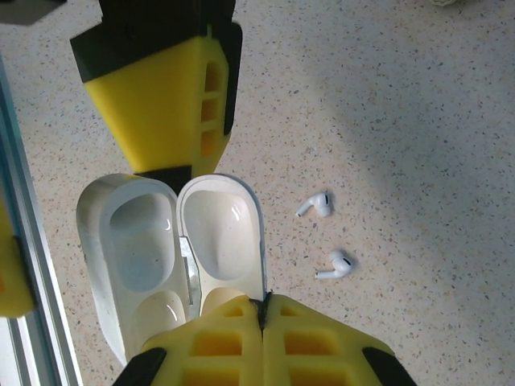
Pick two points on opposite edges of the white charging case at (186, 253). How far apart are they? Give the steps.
Real size ≈ 4.7 cm
Edge pixels: (89, 276), (262, 236)
Size in pixels = √((262 - 89)² + (276 - 236)²) = 178 px
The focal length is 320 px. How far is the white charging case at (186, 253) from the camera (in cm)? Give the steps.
Depth = focal length · real size / size in pixels = 320 · 4.7 / 178 = 8.4 cm
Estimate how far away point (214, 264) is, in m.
0.086
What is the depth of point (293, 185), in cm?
29.9
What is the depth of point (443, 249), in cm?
26.9
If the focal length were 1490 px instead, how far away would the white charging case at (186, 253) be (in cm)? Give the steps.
Depth = focal length · real size / size in pixels = 1490 · 4.7 / 178 = 39.3 cm
